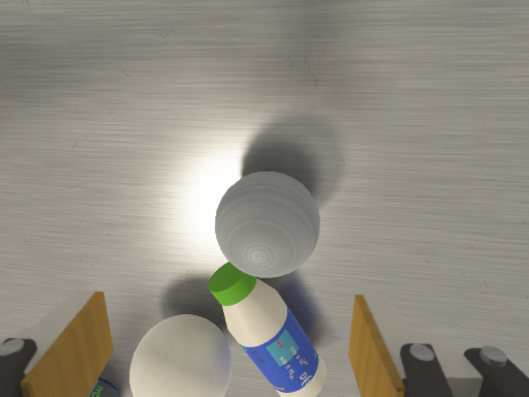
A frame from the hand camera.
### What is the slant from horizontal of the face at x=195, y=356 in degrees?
75°

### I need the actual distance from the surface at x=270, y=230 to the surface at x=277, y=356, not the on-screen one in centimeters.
11 centimeters

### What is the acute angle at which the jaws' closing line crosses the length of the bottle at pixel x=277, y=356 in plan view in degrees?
61°

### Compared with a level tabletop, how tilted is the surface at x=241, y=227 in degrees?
35°

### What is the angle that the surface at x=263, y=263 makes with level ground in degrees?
9°

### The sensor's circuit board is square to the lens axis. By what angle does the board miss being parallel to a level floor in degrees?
31°

